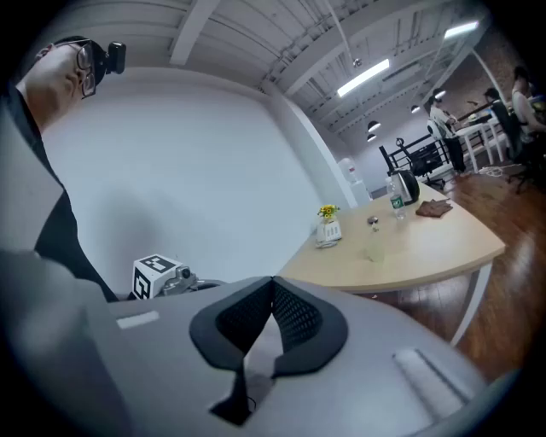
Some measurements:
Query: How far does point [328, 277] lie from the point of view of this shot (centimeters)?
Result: ~49.1 centimeters
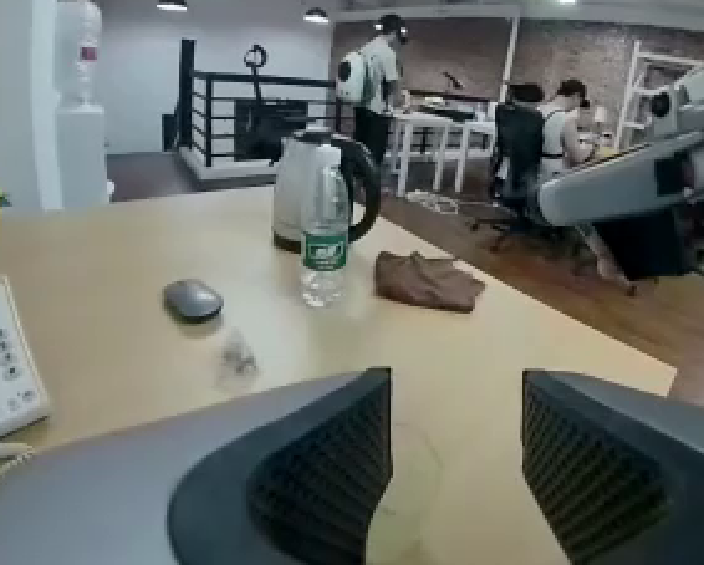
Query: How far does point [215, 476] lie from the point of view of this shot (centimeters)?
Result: ~6.3 centimeters
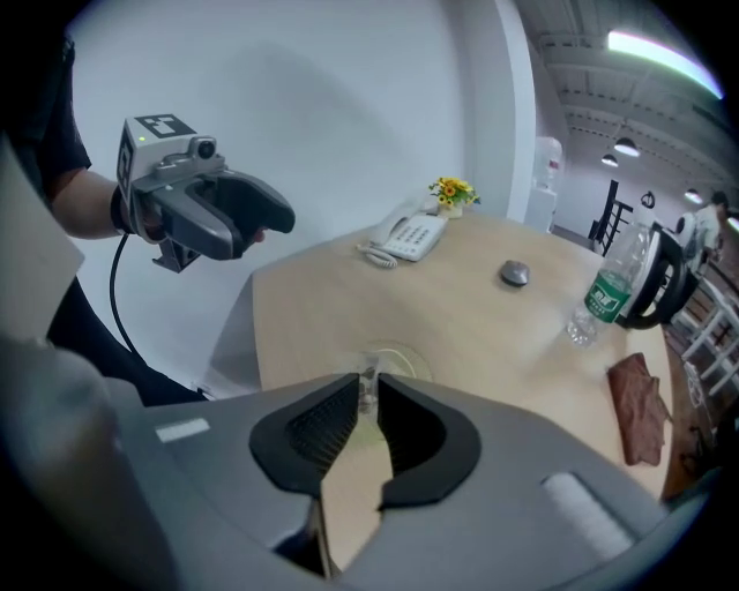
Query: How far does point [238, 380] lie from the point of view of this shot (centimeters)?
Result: ~67.6 centimeters
